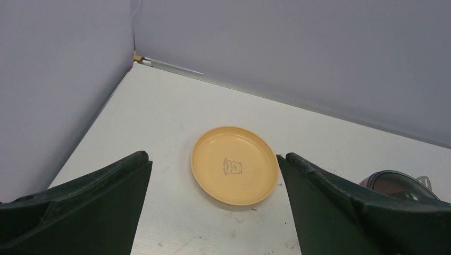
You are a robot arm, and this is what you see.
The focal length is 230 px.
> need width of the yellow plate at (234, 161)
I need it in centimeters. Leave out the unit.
19.8
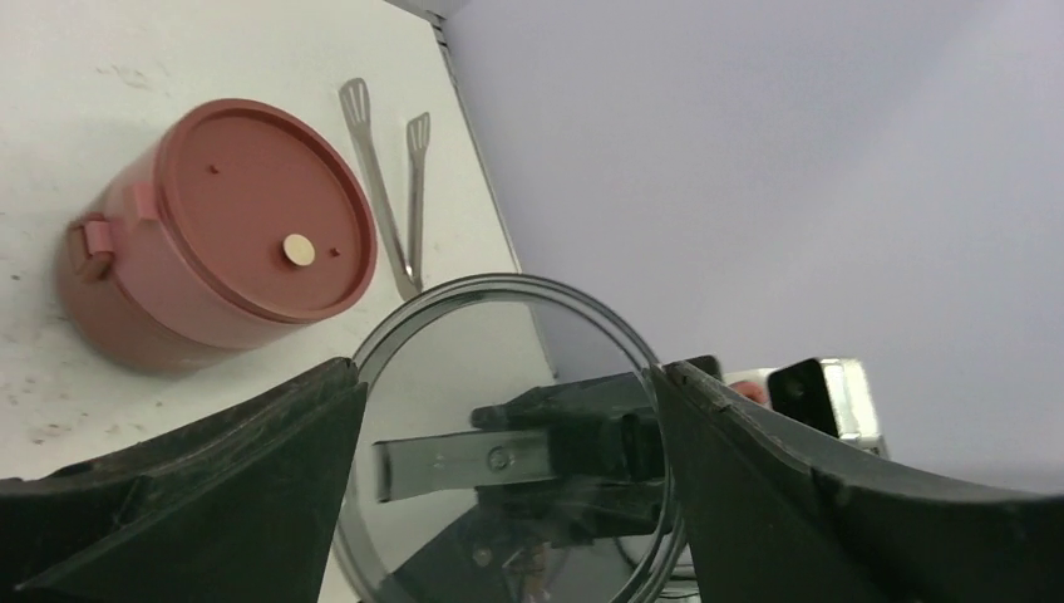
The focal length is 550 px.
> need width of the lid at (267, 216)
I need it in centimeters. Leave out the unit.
13.9
